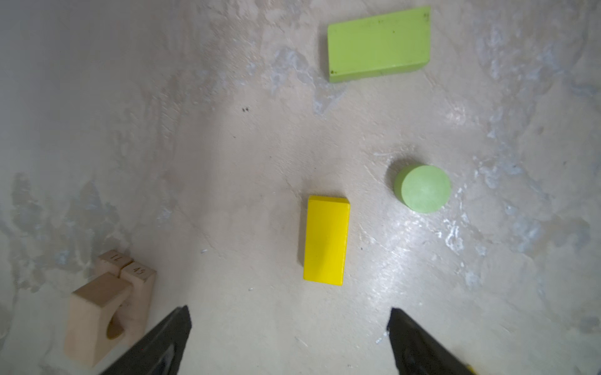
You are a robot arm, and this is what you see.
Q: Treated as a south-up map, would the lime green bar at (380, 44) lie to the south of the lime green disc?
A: yes
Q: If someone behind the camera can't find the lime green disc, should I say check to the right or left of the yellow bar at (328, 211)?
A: right
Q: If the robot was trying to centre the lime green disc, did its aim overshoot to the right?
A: no
